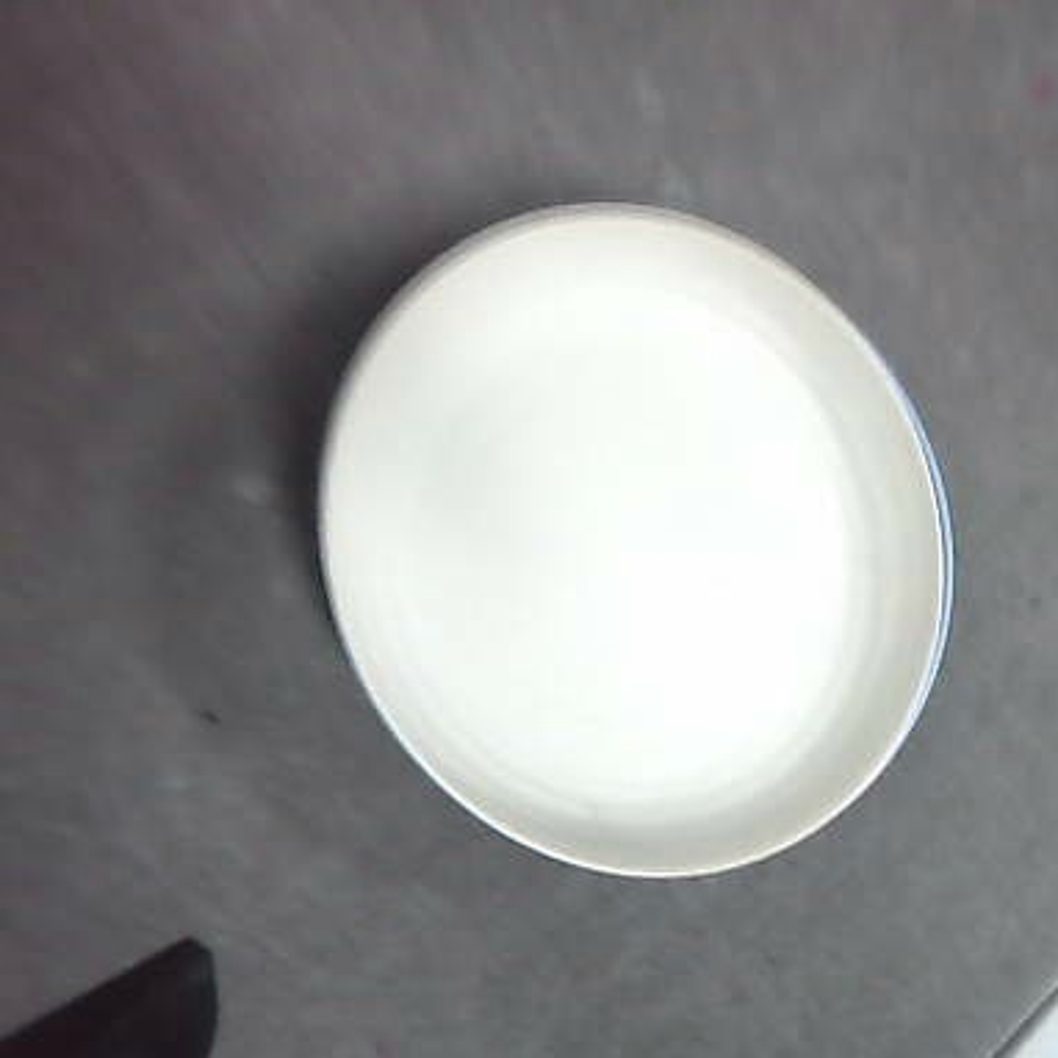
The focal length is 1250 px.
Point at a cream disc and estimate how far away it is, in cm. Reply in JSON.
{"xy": [635, 535], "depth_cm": 40.5}
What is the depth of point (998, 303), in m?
0.466
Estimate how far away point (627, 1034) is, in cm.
40.1
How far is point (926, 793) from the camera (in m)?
0.442
